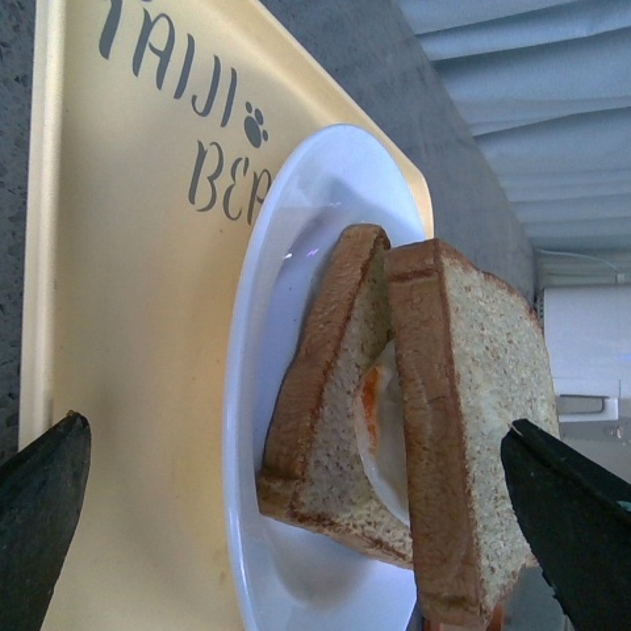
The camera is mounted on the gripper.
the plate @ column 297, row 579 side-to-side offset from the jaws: right: 0.9 centimeters
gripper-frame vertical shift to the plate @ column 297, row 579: down: 9.0 centimeters
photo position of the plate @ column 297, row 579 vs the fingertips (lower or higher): lower
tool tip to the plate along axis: 2.9 centimeters
